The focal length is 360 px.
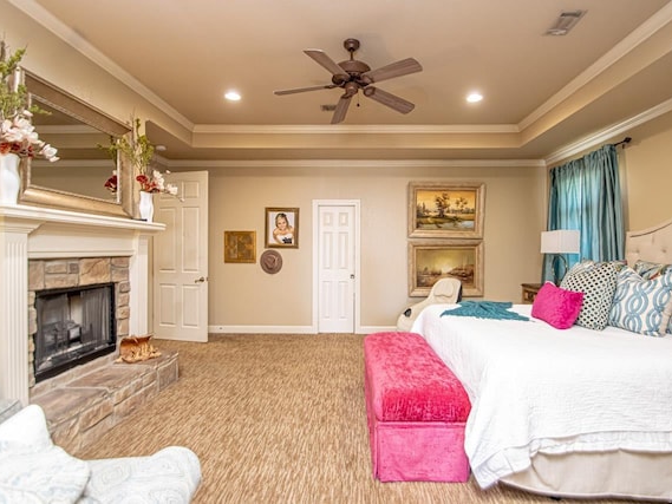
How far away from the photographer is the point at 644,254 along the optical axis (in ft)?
9.47

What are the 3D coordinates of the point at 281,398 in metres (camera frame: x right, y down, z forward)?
(-0.45, 1.23, 3.02)

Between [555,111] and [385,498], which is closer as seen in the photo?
[385,498]

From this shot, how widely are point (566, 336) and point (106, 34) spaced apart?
381 centimetres

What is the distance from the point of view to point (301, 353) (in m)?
4.29

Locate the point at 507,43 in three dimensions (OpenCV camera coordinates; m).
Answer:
(1.31, -1.60, 2.68)

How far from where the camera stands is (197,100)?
3.83 m

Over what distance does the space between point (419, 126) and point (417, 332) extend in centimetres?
264

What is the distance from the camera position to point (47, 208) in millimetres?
2486

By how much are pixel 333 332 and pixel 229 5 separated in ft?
13.5

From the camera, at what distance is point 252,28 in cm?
260

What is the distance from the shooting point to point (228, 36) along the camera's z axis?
8.82 ft

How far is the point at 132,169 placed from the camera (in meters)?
3.33

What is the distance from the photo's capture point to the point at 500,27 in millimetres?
2504

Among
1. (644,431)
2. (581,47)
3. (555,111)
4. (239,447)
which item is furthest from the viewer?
(555,111)

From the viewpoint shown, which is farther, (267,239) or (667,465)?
(267,239)

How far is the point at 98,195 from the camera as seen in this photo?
2971 mm

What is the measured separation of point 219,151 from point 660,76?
4.58 metres

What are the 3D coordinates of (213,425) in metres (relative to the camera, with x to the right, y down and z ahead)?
(-0.87, 1.24, 2.57)

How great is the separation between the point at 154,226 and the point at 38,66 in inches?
55.7

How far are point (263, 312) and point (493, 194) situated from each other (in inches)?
150

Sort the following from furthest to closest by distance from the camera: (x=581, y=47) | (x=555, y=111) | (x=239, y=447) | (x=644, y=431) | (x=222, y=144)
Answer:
(x=222, y=144), (x=555, y=111), (x=581, y=47), (x=239, y=447), (x=644, y=431)

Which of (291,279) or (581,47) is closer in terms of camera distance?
(581,47)
